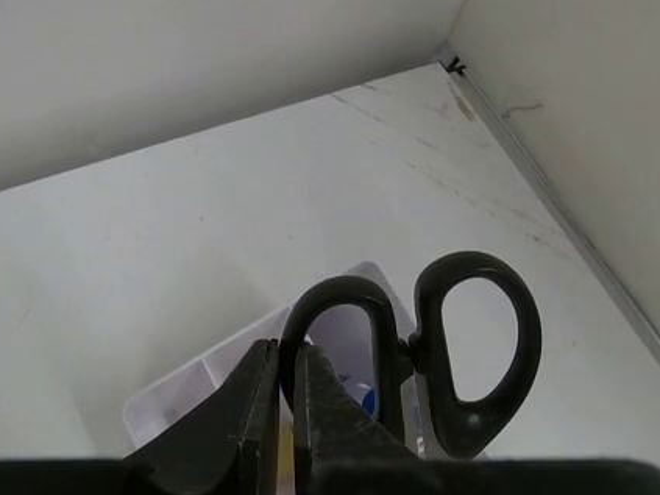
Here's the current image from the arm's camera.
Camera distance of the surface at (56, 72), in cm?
41.1

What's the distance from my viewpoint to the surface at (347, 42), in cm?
57.1

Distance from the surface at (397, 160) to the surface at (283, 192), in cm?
11.3

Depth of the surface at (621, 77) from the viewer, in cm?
49.9

